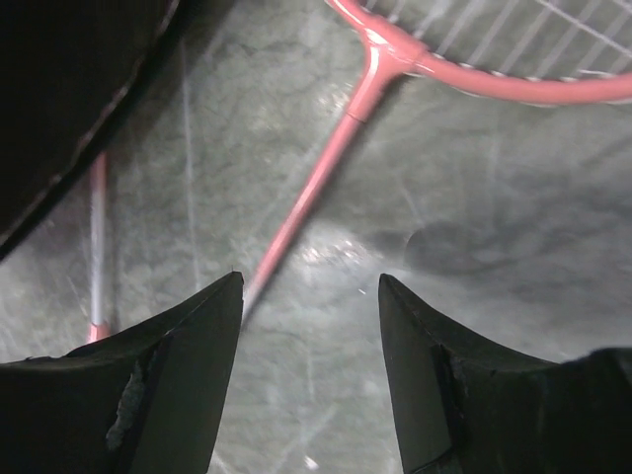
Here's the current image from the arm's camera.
- distance camera to the racket at <321, 178>: 0.154 m.
